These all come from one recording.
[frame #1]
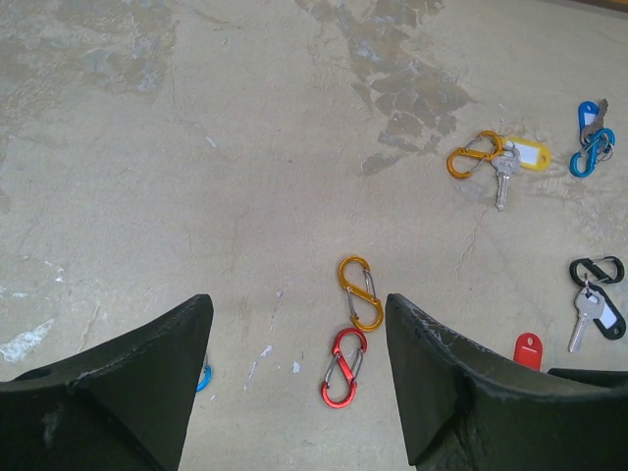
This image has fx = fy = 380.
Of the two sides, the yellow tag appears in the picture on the right.
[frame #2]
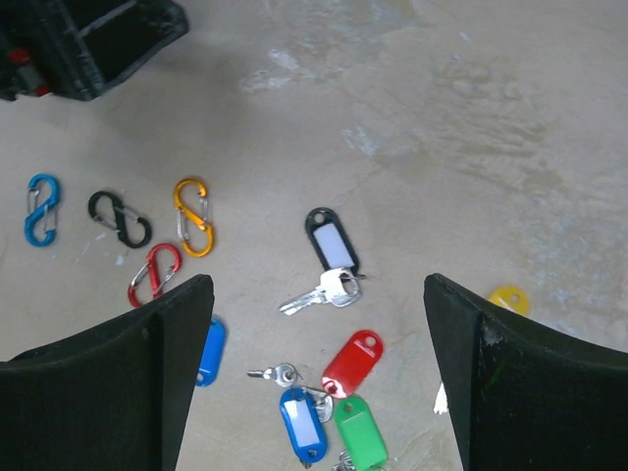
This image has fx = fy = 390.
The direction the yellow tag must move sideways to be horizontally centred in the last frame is left.
